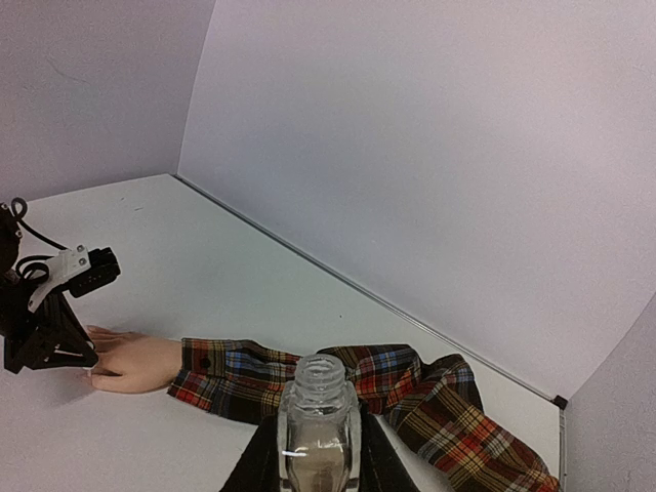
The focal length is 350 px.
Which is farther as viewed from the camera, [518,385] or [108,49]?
[108,49]

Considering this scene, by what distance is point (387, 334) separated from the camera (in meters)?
0.606

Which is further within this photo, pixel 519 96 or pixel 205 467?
pixel 519 96

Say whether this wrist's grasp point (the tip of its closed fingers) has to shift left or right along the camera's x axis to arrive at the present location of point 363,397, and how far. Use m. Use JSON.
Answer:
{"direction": "right", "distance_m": 0.053}

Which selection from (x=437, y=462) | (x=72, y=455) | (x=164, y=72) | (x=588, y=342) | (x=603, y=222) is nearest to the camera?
(x=72, y=455)

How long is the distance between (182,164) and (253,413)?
799mm

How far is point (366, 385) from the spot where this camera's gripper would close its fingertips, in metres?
0.384

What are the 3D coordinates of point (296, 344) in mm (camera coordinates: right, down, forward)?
(-36, 148, 517)

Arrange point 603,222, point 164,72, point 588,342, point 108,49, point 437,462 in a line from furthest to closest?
point 164,72, point 108,49, point 588,342, point 603,222, point 437,462

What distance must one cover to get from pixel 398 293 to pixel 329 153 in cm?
32.3

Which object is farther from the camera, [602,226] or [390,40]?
[390,40]

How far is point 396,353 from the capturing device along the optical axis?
459mm

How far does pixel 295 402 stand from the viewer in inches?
3.34

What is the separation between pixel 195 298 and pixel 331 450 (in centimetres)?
50.3

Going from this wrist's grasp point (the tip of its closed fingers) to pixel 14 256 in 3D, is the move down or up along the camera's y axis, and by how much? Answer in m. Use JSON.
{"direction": "up", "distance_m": 0.044}

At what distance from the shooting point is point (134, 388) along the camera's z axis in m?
0.344

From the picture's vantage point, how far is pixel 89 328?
0.390 metres

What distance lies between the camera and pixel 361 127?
665 mm

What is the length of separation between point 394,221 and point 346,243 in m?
0.118

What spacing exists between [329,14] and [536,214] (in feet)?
1.852

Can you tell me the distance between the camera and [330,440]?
7.7 cm

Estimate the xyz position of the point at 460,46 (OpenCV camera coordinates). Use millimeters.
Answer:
(248, -354, 524)

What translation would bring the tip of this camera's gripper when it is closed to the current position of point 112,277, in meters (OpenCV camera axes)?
(-0.196, -0.023, 0.194)

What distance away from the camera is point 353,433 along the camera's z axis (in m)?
0.080

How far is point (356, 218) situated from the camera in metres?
0.722

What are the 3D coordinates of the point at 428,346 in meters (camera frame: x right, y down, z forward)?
(0.197, 0.183, 0.608)

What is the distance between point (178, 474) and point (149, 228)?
505mm
